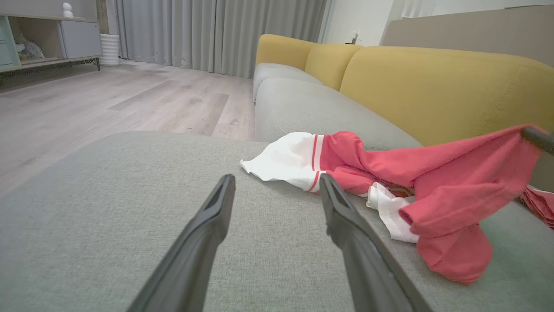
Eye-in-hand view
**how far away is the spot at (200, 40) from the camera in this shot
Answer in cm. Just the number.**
305.7

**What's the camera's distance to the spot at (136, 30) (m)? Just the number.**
2.877

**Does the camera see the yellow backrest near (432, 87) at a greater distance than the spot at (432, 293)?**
yes

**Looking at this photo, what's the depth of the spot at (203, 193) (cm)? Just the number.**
25.5

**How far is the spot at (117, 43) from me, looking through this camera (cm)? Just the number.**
240.2

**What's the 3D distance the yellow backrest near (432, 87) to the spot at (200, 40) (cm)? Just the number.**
323.2

